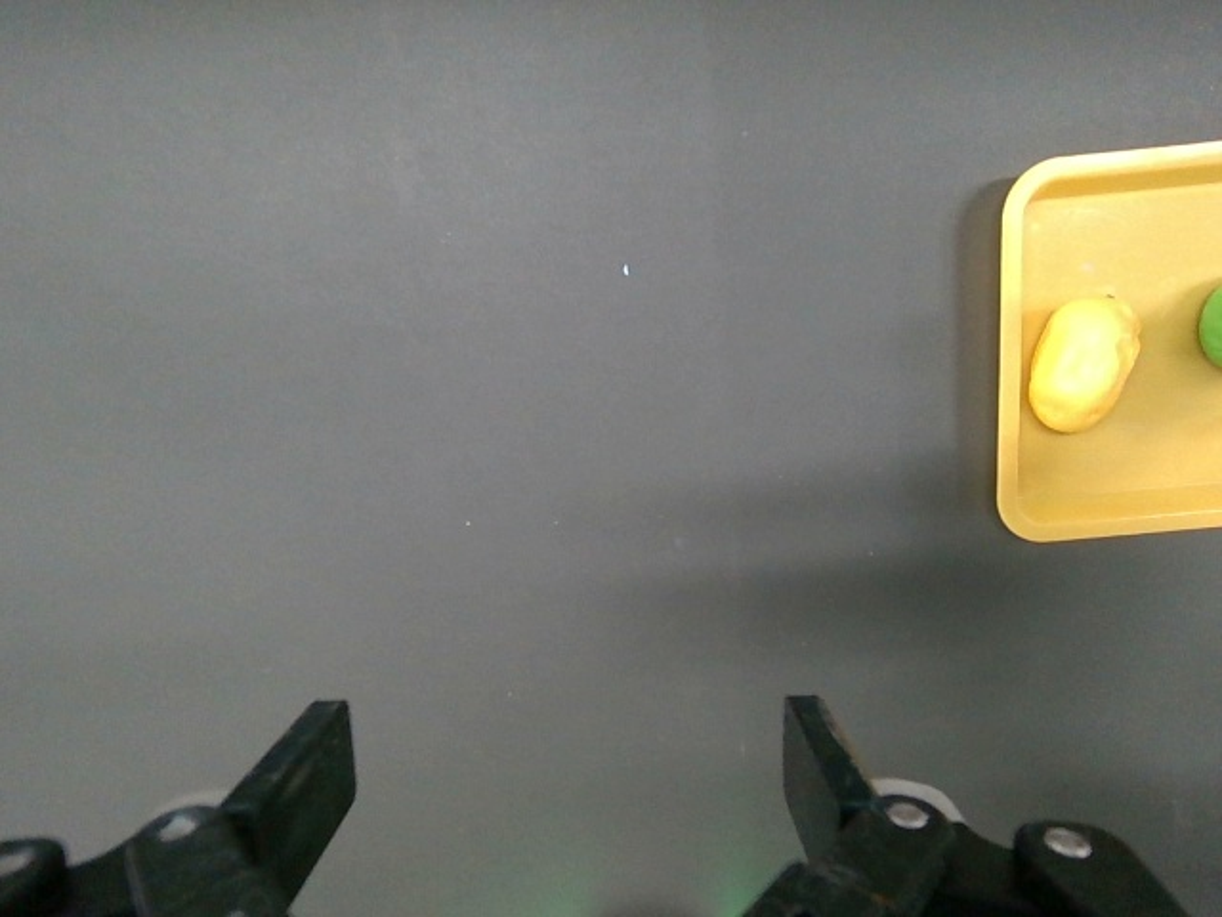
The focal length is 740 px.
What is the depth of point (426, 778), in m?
0.61
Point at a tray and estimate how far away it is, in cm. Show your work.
Location: (1121, 224)
Opposite edges: (1109, 153), (1109, 535)
Apparent span = 535 - 153 = 382 px
Actual span ≈ 26.6 cm
Distance = focal length · actual span / apparent span = 740 · 26.6 / 382 = 51.5 cm
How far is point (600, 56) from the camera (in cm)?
49.3
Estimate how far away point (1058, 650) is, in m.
0.59
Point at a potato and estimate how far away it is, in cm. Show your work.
Location: (1089, 344)
Opposite edges: (1052, 426), (1111, 298)
Apparent span = √((1111 - 1052)² + (426 - 298)²) = 141 px
Actual span ≈ 8.9 cm
Distance = focal length · actual span / apparent span = 740 · 8.9 / 141 = 46.7 cm
